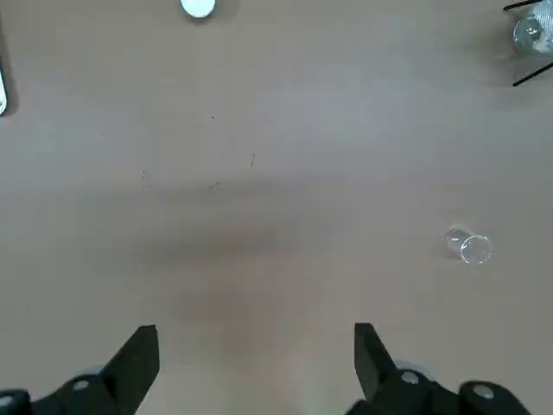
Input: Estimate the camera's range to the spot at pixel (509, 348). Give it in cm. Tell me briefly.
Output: The camera is 62.7 centimetres from the spot at pixel (509, 348).
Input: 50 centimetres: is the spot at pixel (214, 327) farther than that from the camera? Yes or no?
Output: Yes
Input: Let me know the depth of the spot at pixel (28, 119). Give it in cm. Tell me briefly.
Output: Maybe 58.1 centimetres.
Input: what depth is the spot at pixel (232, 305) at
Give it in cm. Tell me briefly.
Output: It's 63.1 centimetres away.
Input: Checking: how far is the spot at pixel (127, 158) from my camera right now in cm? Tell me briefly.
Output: That's 58.8 centimetres.
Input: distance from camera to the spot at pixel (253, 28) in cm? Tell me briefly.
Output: Estimated at 54.1 centimetres.
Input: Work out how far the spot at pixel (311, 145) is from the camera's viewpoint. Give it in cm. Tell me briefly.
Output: Looks like 57.3 centimetres.
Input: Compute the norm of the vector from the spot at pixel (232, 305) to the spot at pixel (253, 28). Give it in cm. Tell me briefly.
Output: It's about 48.6 centimetres.
